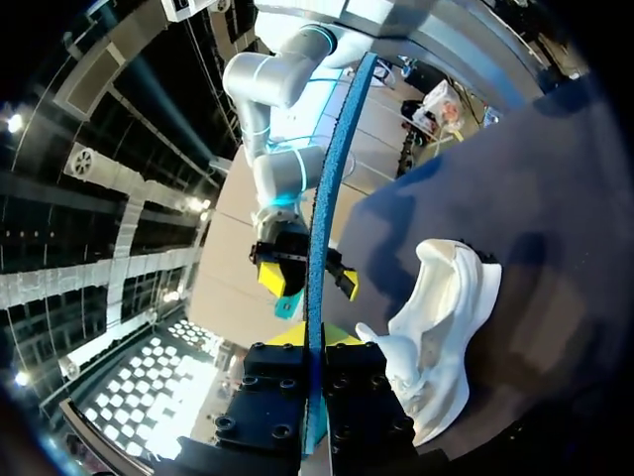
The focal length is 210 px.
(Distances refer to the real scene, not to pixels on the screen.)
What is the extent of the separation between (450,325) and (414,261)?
267 millimetres

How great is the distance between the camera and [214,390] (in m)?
4.949

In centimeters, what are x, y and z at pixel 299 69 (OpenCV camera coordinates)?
(-3.4, -37.1, 33.5)

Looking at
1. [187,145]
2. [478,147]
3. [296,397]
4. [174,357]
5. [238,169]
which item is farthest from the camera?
[174,357]

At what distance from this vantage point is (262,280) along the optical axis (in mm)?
227

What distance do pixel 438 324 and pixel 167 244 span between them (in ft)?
24.358

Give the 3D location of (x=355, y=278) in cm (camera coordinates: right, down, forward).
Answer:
(4.9, 4.4, 25.4)

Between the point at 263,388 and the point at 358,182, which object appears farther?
the point at 358,182

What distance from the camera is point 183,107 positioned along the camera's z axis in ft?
11.861

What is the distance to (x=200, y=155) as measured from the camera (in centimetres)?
539.1

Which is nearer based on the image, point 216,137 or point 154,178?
point 154,178

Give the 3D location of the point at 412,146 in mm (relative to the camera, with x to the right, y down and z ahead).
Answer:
(1235, -1228, 2257)

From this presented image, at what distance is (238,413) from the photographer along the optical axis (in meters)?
0.049

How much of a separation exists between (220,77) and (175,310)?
25.493 feet

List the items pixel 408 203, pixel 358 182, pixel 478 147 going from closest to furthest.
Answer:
pixel 478 147
pixel 408 203
pixel 358 182

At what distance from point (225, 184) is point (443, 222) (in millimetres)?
2182

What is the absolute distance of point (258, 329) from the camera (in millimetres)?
2405

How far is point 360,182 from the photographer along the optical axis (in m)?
2.265

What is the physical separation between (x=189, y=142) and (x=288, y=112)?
477.7 centimetres

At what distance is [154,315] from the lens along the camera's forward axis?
17.783 feet

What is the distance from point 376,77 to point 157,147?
16.102 feet

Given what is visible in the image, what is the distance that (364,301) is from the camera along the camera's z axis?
0.560 meters

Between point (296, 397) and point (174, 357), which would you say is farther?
point (174, 357)
